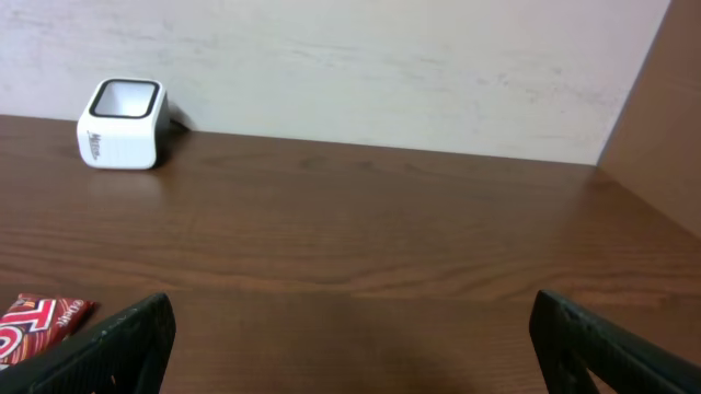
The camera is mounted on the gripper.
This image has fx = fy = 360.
What forward advance puts the fingertips level with the white barcode scanner?
(A) 0.536 m
(B) 0.818 m
(C) 0.352 m
(D) 1.247 m

C

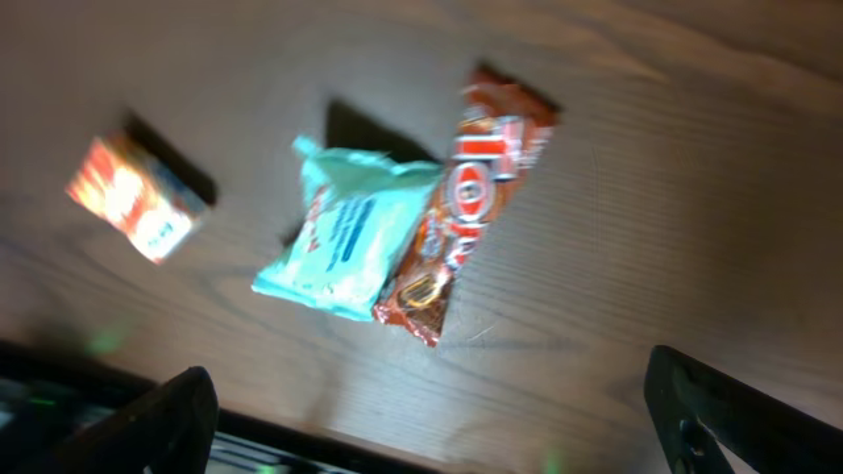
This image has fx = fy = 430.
What forward advance puts the fingertips level with the crinkled packet at <507, 123>?
(A) 0.153 m
(B) 0.088 m

A

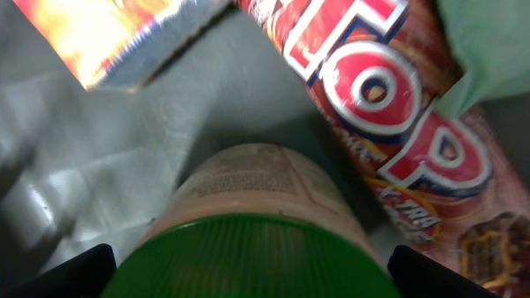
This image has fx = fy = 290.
What forward advance puts the fingertips level with the pale green plastic packet?
(A) 0.027 m
(B) 0.015 m

B

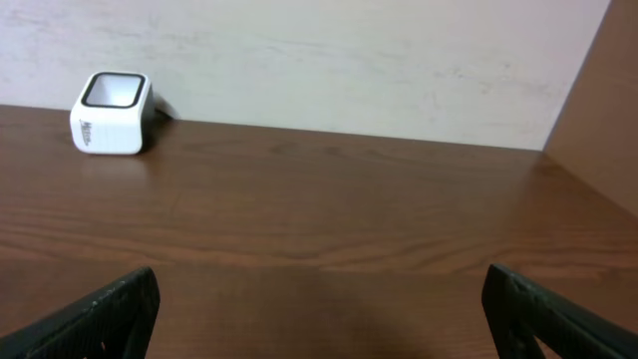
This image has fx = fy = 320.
What forward advance puts the fingertips level with the white barcode scanner?
(A) 0.352 m
(B) 0.683 m

A

